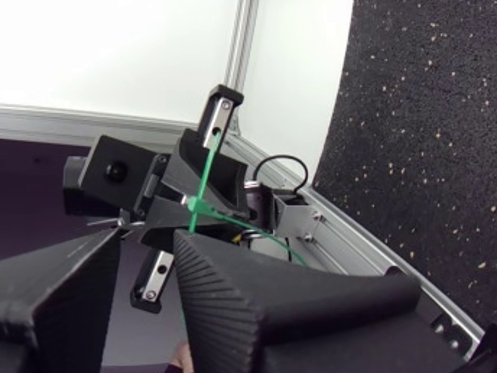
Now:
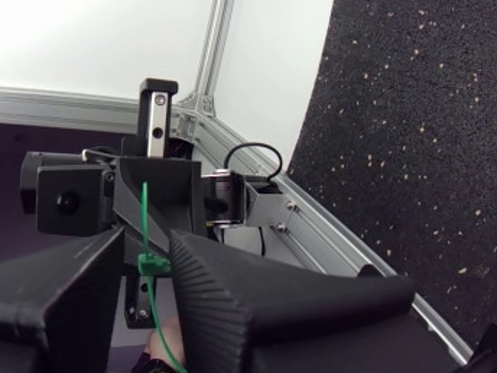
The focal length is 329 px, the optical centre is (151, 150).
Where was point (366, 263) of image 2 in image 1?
[390, 266]
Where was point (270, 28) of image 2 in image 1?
[292, 47]
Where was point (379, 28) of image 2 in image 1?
[394, 42]
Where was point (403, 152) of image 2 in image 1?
[422, 158]
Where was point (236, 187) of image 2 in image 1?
[265, 198]
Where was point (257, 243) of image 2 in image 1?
[284, 252]
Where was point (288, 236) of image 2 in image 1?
[315, 245]
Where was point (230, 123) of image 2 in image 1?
[254, 141]
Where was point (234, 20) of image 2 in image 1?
[256, 41]
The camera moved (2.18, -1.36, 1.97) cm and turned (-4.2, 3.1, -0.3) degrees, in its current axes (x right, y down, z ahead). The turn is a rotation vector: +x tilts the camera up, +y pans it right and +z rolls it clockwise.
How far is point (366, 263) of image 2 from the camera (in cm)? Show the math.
Match in image 1: (390, 266)
Lens distortion: too large to triangulate
Depth ≈ 31.0 cm
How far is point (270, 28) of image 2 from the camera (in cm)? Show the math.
Match in image 1: (292, 47)
Lens distortion: too large to triangulate
Depth ≈ 57.8 cm
